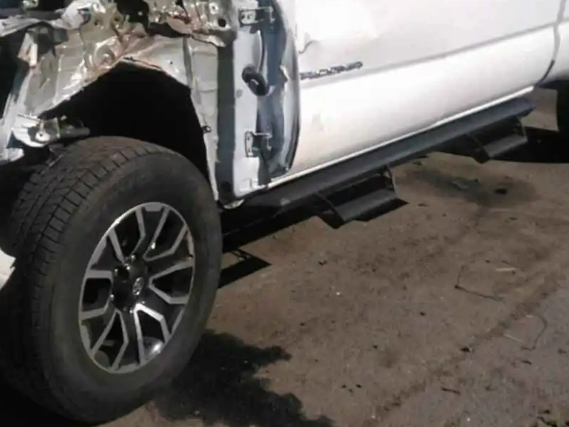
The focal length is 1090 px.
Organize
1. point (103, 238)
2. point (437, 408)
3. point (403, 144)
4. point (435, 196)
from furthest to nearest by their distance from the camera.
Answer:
point (435, 196) > point (403, 144) > point (437, 408) > point (103, 238)

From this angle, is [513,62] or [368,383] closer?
[368,383]

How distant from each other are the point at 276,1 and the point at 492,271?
1.91 metres

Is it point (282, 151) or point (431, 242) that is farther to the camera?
point (431, 242)

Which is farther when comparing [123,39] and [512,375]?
[512,375]

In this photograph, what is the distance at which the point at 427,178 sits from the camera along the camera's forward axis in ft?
20.9

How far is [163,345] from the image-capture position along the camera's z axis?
365 centimetres

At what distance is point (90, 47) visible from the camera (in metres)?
3.19

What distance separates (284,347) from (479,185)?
2.43 metres

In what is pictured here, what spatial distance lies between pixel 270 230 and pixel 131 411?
5.43 ft

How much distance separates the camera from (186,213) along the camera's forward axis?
357cm

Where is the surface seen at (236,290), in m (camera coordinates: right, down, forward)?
(-0.20, 0.32, 4.66)

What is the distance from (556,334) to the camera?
4508 mm

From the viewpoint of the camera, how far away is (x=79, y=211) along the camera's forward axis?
3.12m

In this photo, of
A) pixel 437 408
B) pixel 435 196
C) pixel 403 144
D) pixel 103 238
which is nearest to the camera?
pixel 103 238

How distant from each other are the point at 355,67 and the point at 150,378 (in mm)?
1447

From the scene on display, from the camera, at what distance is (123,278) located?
11.3 ft

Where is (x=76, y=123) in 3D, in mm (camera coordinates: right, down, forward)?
(-667, -287, 3445)

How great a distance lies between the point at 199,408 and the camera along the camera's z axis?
3.74m

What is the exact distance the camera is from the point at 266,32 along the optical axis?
3731 millimetres

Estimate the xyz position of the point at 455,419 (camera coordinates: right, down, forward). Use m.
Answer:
(0.56, 0.68, 3.83)

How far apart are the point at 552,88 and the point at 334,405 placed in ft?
12.2

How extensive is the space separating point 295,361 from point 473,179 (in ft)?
8.54
